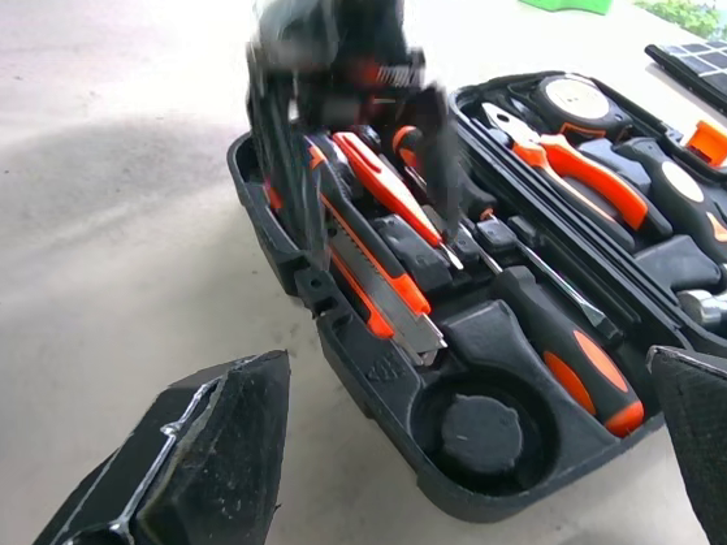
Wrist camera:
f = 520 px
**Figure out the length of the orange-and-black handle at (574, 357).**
9.1 cm

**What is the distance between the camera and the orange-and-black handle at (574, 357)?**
22.5 cm

